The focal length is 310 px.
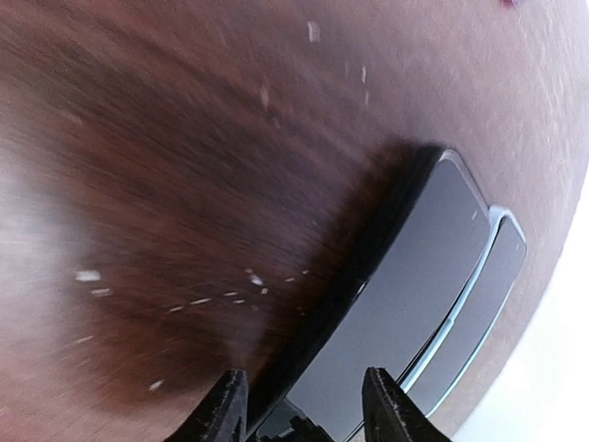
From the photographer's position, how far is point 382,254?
0.331 ft

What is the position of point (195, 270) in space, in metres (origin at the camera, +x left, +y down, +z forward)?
(0.029, 0.014, 0.082)

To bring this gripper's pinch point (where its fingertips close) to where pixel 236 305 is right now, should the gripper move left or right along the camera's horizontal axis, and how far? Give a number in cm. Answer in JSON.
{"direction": "left", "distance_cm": 2.1}

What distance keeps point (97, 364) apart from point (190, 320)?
0.111 feet

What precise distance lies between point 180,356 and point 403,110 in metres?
0.113

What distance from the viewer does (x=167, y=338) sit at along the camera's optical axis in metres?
0.083

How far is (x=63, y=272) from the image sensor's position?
6.3 cm

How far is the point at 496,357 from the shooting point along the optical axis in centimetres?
28.4

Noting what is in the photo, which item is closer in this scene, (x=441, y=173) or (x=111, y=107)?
(x=111, y=107)

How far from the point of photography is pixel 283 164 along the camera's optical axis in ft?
0.285

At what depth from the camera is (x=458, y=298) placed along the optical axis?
14.1 centimetres

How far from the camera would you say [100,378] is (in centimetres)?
7.5

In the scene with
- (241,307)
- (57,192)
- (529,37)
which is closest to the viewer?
(57,192)

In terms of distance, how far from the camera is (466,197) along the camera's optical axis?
117 mm

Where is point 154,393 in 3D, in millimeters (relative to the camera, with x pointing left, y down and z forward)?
(49, 58, 86)

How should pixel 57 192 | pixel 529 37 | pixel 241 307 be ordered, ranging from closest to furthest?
pixel 57 192 < pixel 241 307 < pixel 529 37

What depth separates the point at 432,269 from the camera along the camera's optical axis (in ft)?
0.387

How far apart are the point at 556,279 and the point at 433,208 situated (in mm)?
433

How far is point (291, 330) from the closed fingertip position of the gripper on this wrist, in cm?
2.1

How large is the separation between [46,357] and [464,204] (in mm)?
159

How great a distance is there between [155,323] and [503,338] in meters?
0.341

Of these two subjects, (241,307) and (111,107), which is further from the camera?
(241,307)

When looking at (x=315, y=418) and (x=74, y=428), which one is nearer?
(x=74, y=428)

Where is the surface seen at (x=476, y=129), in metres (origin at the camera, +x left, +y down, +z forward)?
(-0.086, -0.043, 0.131)

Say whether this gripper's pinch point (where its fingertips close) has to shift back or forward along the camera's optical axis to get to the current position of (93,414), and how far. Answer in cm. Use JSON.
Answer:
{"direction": "back", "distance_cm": 1.7}

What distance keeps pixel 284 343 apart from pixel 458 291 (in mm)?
90

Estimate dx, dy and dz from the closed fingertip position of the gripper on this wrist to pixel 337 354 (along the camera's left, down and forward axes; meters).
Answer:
(-0.012, -0.006, 0.012)
